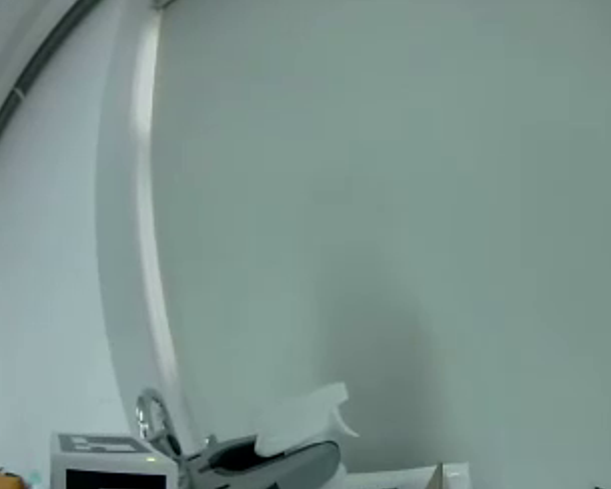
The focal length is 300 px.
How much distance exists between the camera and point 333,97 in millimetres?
779

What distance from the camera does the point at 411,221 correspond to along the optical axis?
0.639m

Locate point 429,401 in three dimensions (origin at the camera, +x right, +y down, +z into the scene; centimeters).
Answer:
(26.0, 33.1, 54.6)

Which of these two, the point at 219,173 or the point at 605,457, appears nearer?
the point at 605,457

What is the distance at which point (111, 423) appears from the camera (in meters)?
0.682

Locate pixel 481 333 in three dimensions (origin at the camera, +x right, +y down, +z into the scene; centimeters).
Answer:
(36.0, 17.1, 53.1)

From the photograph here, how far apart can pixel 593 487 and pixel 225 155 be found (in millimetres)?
1285

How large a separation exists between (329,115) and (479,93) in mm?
359

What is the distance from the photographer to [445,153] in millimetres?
636

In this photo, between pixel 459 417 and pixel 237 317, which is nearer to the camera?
pixel 459 417

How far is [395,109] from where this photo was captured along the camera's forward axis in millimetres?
704

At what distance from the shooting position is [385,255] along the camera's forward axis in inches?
25.51

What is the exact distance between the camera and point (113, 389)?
69.0 cm

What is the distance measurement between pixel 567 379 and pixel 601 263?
10.41 inches

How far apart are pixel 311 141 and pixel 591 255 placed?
27.38 inches

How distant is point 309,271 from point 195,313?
14.42 inches

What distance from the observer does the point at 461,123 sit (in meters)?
0.634

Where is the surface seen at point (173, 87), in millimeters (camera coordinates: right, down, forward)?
(-466, -556, 1061)

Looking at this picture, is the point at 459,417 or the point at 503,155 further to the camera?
the point at 503,155

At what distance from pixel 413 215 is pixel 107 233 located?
80.8 centimetres

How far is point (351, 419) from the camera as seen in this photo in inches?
24.00
